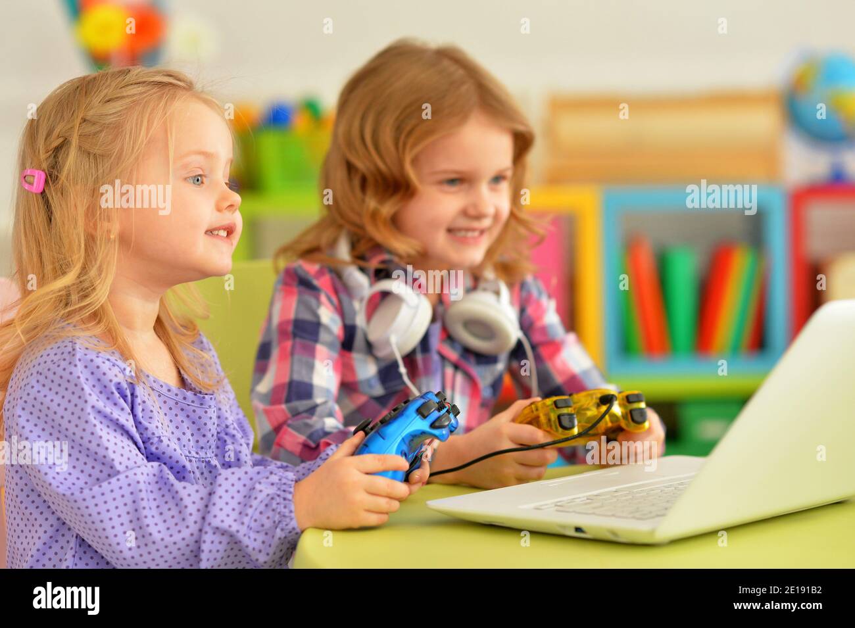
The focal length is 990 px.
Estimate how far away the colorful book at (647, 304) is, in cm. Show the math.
Endpoints: (637, 236), (656, 357)
Actual size ≈ 32.8 cm
Apparent size = sqrt((656 - 637)^2 + (357 - 236)^2) = 122 px
Distance from the camera = focal length * actual size / apparent size = 990 * 32.8 / 122 = 266.2 cm
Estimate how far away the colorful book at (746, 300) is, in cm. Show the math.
Endpoints: (757, 251), (736, 352)
Actual size ≈ 27.9 cm
Apparent size = sqrt((757 - 736)^2 + (352 - 251)^2) = 103 px
Distance from the camera = focal length * actual size / apparent size = 990 * 27.9 / 103 = 268.2 cm
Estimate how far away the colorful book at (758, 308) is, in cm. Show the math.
Endpoints: (760, 261), (752, 353)
Actual size ≈ 24.9 cm
Apparent size = sqrt((760 - 752)^2 + (353 - 261)^2) = 92 px
Distance from the camera = focal length * actual size / apparent size = 990 * 24.9 / 92 = 267.9 cm
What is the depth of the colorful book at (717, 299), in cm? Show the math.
Endpoints: (730, 243), (702, 354)
Actual size ≈ 30.8 cm
Apparent size = sqrt((730 - 702)^2 + (354 - 243)^2) = 114 px
Distance from the camera = focal length * actual size / apparent size = 990 * 30.8 / 114 = 267.5 cm
